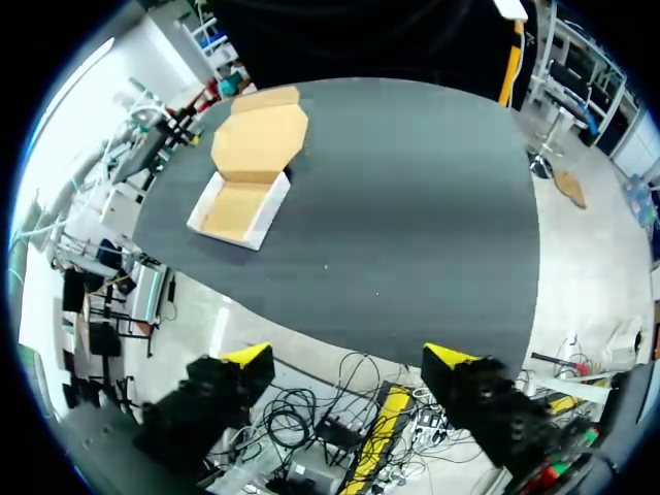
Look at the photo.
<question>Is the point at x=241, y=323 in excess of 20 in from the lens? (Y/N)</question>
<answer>Y</answer>
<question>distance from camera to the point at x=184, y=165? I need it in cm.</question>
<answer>About 53.5 cm from the camera.</answer>
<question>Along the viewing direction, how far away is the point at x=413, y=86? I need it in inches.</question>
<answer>Its depth is about 17.0 in.</answer>
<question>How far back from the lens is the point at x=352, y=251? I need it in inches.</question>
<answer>It's about 12.7 in away.</answer>
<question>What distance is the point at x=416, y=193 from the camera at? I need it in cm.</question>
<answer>About 33.0 cm from the camera.</answer>
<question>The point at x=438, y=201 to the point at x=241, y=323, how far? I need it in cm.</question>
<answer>Around 120.6 cm, point to point.</answer>
